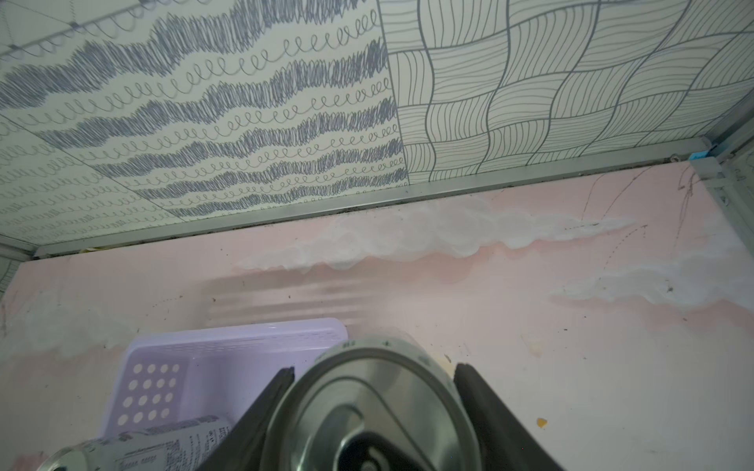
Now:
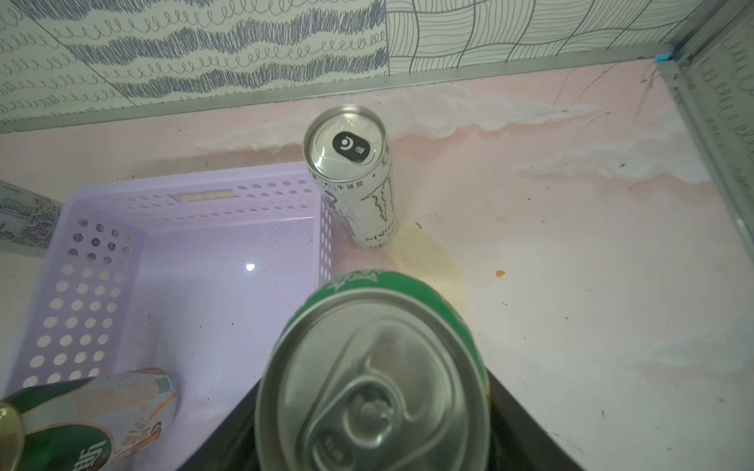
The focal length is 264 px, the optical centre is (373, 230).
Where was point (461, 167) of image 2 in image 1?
[488, 290]
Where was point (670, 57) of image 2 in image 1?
[709, 153]
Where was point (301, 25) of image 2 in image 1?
[326, 161]
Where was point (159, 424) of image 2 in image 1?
out of view
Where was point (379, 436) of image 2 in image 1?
out of view
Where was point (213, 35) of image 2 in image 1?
[250, 174]
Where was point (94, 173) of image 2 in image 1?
[149, 292]
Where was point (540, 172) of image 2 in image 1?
[575, 297]
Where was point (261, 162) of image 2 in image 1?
[292, 283]
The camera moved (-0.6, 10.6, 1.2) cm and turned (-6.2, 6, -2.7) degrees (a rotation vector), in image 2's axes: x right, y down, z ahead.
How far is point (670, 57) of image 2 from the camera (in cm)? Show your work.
Same point in image 1: (709, 153)
Lens distortion: small, but non-square pixels can throw off triangulation
Depth by eye ~ 35.3 cm
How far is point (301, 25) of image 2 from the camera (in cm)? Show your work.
Same point in image 1: (326, 161)
Lens distortion: small, but non-square pixels can throw off triangulation
Depth by eye ~ 32.4 cm
